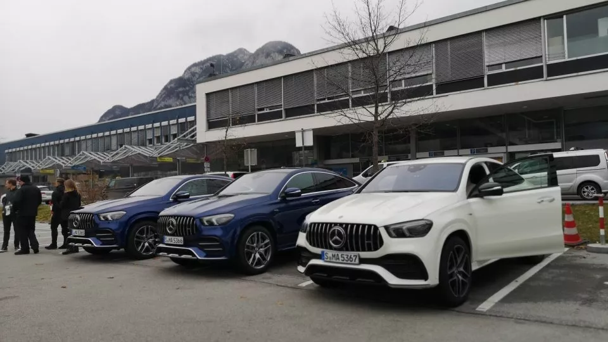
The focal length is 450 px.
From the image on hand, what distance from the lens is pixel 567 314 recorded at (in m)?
4.70

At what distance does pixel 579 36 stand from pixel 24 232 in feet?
68.6

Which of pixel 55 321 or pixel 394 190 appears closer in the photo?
pixel 55 321

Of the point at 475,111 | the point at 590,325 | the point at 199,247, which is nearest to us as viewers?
the point at 590,325

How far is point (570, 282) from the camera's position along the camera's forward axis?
236 inches

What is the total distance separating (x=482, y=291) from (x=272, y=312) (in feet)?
8.73

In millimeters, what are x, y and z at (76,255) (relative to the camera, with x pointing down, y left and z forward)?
(1901, 5104, 10211)

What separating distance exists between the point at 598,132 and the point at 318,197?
17490mm

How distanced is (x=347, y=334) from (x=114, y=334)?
229 cm

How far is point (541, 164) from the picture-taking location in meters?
6.64

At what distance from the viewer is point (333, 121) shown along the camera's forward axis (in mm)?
25297

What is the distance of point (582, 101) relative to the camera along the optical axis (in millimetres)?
20094

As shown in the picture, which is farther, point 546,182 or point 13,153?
point 13,153

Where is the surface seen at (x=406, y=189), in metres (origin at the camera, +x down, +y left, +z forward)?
(0.24, -1.35, 6.00)

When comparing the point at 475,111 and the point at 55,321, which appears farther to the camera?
the point at 475,111

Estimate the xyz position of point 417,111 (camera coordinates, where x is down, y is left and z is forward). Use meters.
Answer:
(-2.80, -5.38, 21.48)

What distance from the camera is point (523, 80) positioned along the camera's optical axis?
19.7 meters

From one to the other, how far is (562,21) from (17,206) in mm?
20906

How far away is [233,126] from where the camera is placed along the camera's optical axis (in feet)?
100

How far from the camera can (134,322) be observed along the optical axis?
15.9 ft

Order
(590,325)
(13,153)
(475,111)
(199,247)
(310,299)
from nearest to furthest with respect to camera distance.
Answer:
(590,325)
(310,299)
(199,247)
(475,111)
(13,153)

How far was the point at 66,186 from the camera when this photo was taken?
10.6 metres

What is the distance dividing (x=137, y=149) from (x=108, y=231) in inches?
1164
